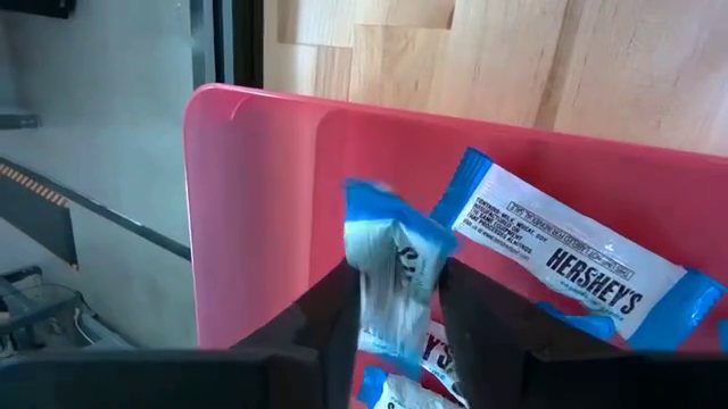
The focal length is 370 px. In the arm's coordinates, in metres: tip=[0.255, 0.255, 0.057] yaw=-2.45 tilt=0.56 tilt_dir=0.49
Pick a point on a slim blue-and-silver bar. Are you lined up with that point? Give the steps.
Slim blue-and-silver bar: at (391, 267)
Going straight down, the gripper lands at: (401, 272)
Offset right in the image ≈ 0.004 m
Offset up in the image ≈ 0.007 m
Image right, in the arm's axes = (cos(yaw), sin(yaw)) = (cos(-2.45), sin(-2.45)) = (-0.770, -0.638)
Image up, in the arm's axes = (-sin(yaw), cos(yaw)) = (0.638, -0.770)
Move = offset right * image right + offset up * image up = 0.004 * (-0.770, -0.638) + 0.007 * (0.638, -0.770) = (0.001, -0.008) m
New position = tip + move = (0.255, 0.255) + (0.001, -0.008) = (0.256, 0.247) m
Distance to move = sqrt(0.001^2 + (-0.008)^2) = 0.008 m
Lined up (within 0.02 m)? 0.008 < 0.02, so yes
